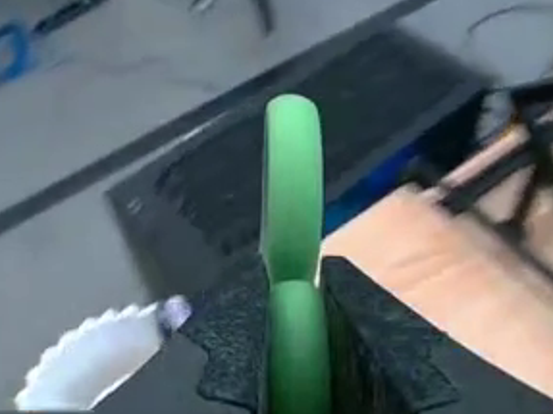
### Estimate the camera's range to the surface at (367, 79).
Around 1028 millimetres.

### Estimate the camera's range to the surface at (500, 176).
Around 690 millimetres.

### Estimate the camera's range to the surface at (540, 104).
Around 546 millimetres.

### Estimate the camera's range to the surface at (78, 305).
Around 1449 millimetres.

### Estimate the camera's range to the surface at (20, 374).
Around 1355 millimetres.

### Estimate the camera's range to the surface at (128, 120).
Around 1818 millimetres.

